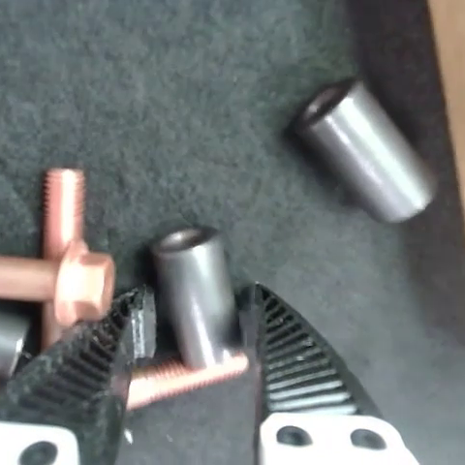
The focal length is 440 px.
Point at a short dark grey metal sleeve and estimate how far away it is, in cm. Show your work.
Location: (199, 308)
Edge pixels: (182, 229), (211, 365)
Span in the image = √((211 - 182)² + (365 - 229)²) = 139 px
Actual span ≈ 3.7 cm
Depth = focal length · actual span / span in the image = 440 · 3.7 / 139 = 11.7 cm
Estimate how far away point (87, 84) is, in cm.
10.7
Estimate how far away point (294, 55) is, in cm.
11.0
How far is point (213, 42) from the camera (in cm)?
10.7
